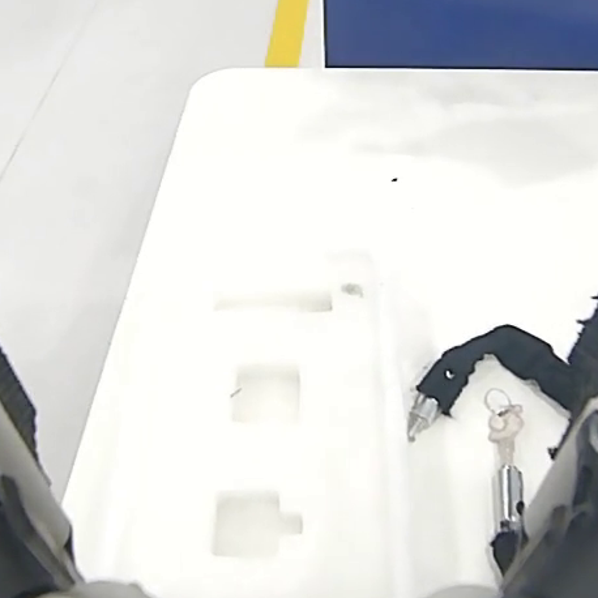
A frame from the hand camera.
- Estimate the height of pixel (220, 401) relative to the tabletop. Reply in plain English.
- It's 29 mm up.
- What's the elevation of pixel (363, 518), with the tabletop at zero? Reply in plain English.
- Its height is 34 mm.
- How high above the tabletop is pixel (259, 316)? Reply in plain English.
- Its height is 29 mm.
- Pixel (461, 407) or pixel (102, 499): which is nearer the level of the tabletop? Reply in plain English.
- Pixel (461, 407) is lower.
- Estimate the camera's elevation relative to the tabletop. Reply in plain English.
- It's 453 mm up.
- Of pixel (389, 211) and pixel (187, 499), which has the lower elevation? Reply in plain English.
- It's pixel (389, 211).
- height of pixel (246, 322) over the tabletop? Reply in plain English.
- It's 29 mm up.
